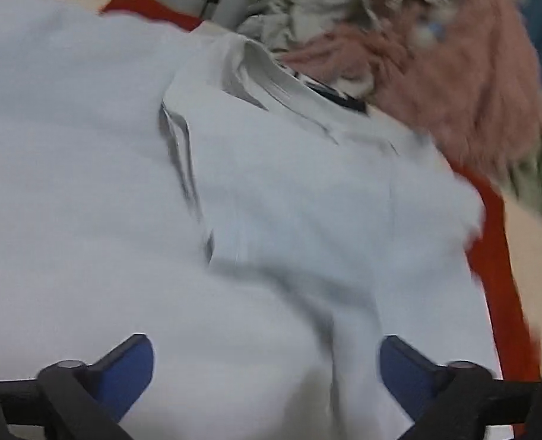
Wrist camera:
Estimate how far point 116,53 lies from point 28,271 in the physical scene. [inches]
7.9
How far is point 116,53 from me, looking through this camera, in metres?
0.304
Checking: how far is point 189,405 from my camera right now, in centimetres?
16.1
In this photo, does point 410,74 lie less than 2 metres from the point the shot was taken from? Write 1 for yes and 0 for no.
1
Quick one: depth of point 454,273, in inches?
12.0
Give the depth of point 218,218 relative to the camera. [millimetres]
248
